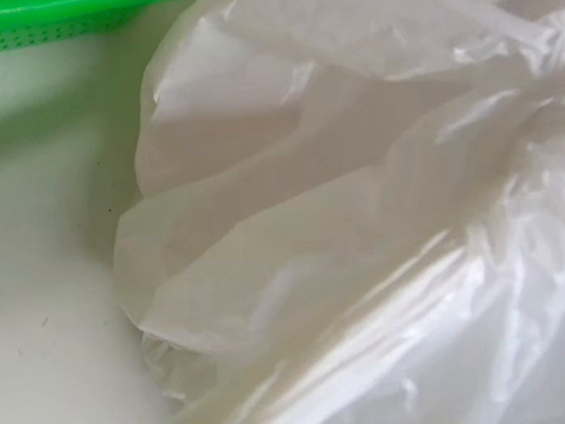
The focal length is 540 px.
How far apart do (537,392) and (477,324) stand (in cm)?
2.6

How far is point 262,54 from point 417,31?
4.3cm

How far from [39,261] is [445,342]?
19.7cm

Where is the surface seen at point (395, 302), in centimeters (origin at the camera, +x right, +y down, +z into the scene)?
(1.7, 1.4, 9.8)

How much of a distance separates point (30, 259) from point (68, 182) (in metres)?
0.043

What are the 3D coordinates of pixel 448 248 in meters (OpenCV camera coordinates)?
(0.026, 0.006, 0.105)

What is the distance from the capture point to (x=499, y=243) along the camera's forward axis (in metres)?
0.111

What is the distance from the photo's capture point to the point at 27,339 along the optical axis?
234mm

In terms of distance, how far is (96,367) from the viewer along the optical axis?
251 millimetres

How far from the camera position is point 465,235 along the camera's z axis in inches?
4.21

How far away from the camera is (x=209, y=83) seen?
7.03 inches

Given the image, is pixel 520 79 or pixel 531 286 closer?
pixel 531 286

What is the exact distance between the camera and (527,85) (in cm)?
13.8

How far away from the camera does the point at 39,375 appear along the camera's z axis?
0.234 metres

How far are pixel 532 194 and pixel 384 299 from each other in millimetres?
37

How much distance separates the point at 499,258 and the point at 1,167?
220 millimetres

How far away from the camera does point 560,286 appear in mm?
120

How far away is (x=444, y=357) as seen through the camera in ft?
0.371

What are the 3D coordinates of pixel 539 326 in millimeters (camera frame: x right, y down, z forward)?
(44, 19, 119)

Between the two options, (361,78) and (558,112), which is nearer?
(558,112)
